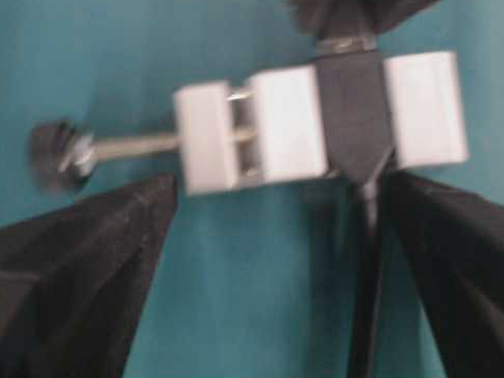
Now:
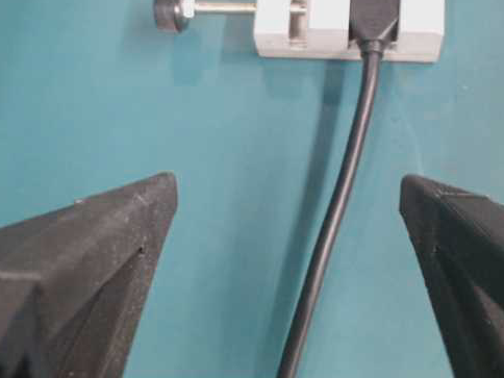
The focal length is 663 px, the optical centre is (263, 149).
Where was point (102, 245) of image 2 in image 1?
on the gripper
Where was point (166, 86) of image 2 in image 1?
hidden
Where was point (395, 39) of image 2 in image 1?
[390, 164]
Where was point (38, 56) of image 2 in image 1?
out of view
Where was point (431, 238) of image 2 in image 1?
on the gripper
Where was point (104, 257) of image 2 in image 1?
on the gripper
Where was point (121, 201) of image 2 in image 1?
on the gripper
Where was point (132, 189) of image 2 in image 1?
on the gripper
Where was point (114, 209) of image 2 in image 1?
on the gripper
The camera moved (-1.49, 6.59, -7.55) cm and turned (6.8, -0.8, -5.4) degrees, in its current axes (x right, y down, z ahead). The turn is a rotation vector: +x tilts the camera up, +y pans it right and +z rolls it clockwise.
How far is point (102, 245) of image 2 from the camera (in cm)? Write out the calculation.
Match in image 1: it moves with the camera, so can't triangulate
Estimated depth ≈ 11.6 cm
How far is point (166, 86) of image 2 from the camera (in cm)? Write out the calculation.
Match in image 1: hidden, so can't triangulate
Estimated depth ≈ 25.8 cm
